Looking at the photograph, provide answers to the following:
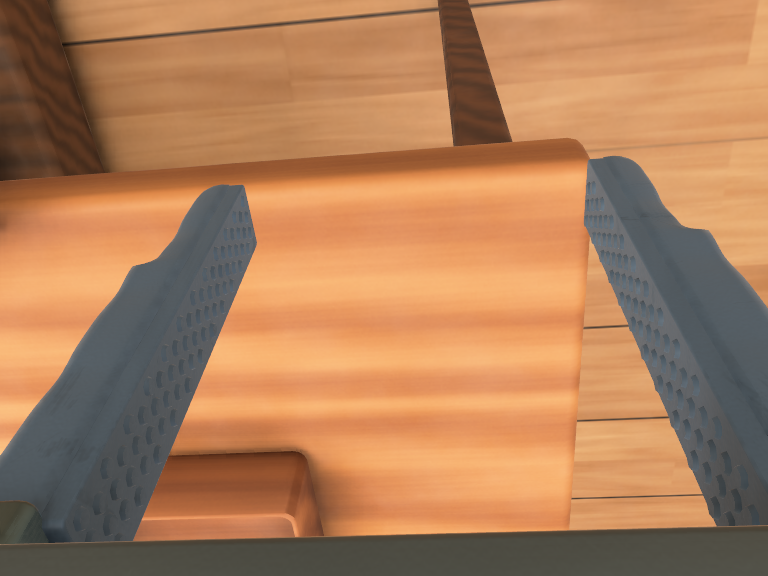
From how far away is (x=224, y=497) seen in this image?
39.6 cm

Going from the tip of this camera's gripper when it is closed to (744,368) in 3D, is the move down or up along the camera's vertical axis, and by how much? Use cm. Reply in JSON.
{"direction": "down", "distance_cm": 3.1}

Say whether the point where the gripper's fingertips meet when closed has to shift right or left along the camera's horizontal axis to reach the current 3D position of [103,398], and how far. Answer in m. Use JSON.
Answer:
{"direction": "left", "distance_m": 0.048}

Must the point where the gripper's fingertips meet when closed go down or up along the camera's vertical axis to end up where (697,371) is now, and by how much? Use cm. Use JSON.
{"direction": "down", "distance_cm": 3.2}

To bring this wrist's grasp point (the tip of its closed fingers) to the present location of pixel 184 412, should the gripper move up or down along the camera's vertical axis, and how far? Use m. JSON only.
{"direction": "down", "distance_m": 0.043}

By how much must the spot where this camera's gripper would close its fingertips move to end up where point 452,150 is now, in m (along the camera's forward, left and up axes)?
(0.178, -0.027, 0.049)

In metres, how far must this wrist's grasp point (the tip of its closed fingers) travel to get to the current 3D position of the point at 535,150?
0.186

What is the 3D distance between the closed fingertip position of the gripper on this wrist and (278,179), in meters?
0.182

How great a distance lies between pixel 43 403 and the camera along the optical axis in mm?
101

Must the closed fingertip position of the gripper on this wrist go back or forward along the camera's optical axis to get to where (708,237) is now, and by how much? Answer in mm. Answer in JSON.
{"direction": "back", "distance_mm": 45}

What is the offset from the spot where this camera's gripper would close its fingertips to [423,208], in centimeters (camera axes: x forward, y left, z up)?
(16.6, -1.2, 1.8)

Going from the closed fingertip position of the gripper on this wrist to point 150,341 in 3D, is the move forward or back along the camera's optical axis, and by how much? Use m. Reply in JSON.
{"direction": "back", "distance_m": 0.054}

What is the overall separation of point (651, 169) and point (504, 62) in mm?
309

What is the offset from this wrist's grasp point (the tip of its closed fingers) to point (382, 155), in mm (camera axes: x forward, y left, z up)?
(182, 8, 47)

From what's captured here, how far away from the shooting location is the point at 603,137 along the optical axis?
1.109m

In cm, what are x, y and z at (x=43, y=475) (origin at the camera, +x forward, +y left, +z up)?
(8.7, 4.3, -2.4)

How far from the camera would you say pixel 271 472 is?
1.341ft

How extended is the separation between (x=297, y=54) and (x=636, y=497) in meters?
1.202

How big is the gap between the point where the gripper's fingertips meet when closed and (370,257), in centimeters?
18.2

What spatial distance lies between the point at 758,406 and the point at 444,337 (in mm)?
288
